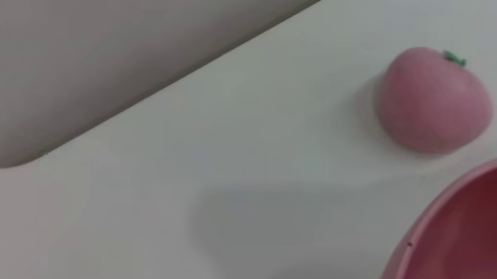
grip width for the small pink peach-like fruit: 62 millimetres
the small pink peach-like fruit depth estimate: 327 millimetres
